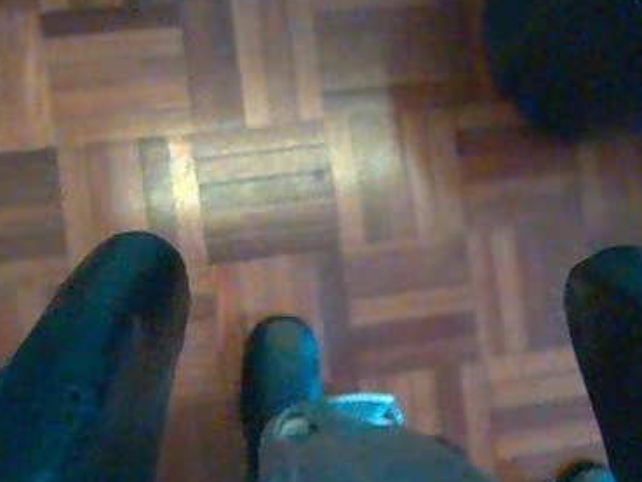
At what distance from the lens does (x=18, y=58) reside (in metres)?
0.631

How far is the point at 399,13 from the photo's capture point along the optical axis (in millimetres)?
671

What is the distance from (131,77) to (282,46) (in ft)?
0.457

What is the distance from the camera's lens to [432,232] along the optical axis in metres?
0.662

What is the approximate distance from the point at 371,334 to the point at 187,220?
0.198 m

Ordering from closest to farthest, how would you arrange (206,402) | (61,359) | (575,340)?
(61,359)
(575,340)
(206,402)

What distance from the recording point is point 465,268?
665 millimetres

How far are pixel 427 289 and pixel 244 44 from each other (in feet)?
0.924

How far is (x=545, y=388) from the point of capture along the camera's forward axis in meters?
0.677

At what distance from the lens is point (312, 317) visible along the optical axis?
64.8cm

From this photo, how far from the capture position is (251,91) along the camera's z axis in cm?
64.6

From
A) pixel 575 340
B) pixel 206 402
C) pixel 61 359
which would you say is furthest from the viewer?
pixel 206 402

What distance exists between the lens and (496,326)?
2.198 feet

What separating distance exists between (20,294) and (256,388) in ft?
0.738

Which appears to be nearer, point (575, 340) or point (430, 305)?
point (575, 340)

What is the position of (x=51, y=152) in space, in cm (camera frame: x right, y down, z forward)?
(-24.0, -7.8, 62.9)

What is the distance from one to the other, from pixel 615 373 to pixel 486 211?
0.592 metres

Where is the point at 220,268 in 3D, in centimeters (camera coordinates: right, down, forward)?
(-9.1, 2.6, 63.5)

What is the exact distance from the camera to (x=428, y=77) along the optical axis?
2.203 ft

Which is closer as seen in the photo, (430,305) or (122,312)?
(122,312)

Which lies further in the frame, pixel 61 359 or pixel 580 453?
pixel 580 453

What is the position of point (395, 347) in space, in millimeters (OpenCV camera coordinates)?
(68, 99, 657)

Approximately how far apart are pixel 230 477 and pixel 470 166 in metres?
0.361
